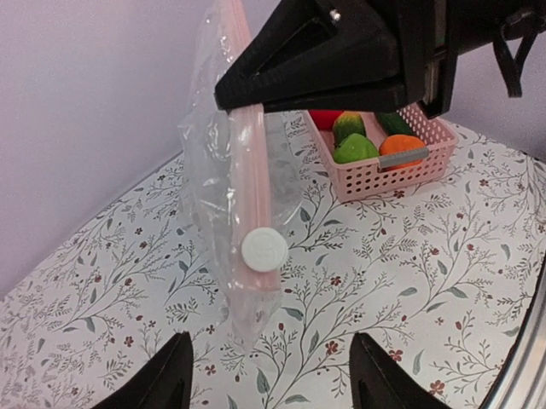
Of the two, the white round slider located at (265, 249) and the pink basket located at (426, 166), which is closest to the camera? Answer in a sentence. Comparing the white round slider located at (265, 249) with the pink basket located at (426, 166), the nearer to the camera is the white round slider.
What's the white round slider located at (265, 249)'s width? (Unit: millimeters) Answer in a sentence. To fit around the white round slider located at (265, 249), the fingers should spread 17 mm.
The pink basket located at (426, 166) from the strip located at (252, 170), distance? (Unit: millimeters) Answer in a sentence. The segment joining the pink basket located at (426, 166) and the strip located at (252, 170) has a length of 386 mm.
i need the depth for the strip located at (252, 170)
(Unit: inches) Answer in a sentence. The strip located at (252, 170) sits 4.4 in from the camera.
